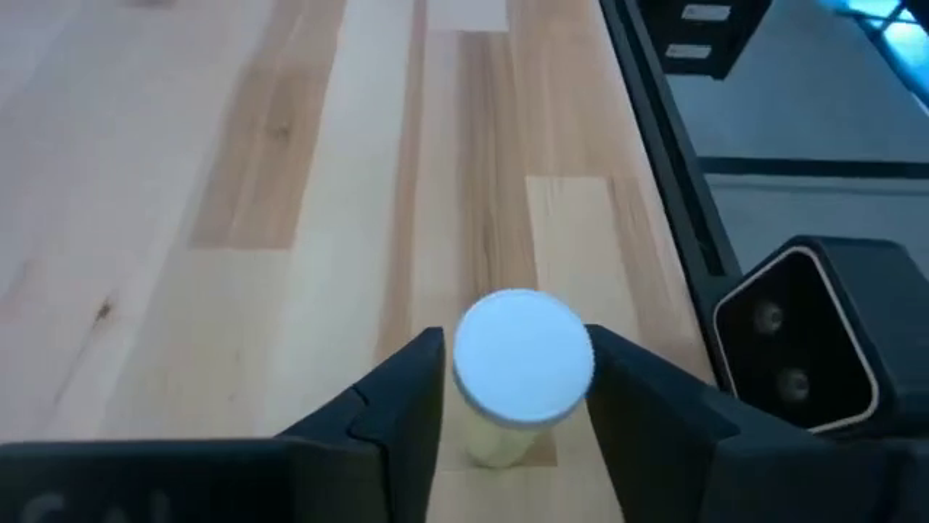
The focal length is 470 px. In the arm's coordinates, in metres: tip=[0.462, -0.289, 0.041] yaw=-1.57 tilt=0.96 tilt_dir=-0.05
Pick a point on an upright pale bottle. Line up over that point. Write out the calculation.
Upright pale bottle: pixel (518, 374)
Going straight down, the gripper lands at: (512, 348)
Error right in the picture ≈ -0.003 m
Error up in the picture ≈ -0.016 m
Picture right, in the arm's axes = (cos(yaw), sin(yaw)) = (cos(-1.57), sin(-1.57)) = (0.001, -1.000)
Picture up, in the arm's axes = (-sin(yaw), cos(yaw)) = (1.000, 0.001)
Move = error right · picture right + error up · picture up = -0.003 · (0.001, -1.000) + (-0.016) · (1.000, 0.001) = (-0.016, 0.003) m
Goal = tip + move = (0.462, -0.289) + (-0.016, 0.003) = (0.446, -0.286) m
Distance to move = √((-0.016)² + 0.003²) = 0.016 m
Lined up already (within 0.02 m)? 0.016 < 0.02, so yes
